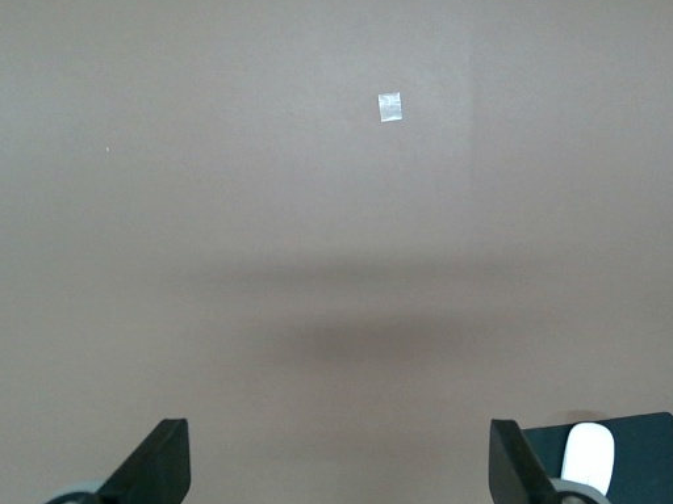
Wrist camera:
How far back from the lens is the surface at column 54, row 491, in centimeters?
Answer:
68.0 cm
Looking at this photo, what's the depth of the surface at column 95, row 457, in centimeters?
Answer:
66.7 cm
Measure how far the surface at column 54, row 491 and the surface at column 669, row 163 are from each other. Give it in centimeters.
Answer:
85.4 cm
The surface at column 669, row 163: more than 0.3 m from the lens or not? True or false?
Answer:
true
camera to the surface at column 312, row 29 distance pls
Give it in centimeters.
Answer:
55.4 cm
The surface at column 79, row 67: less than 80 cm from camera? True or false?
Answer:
true
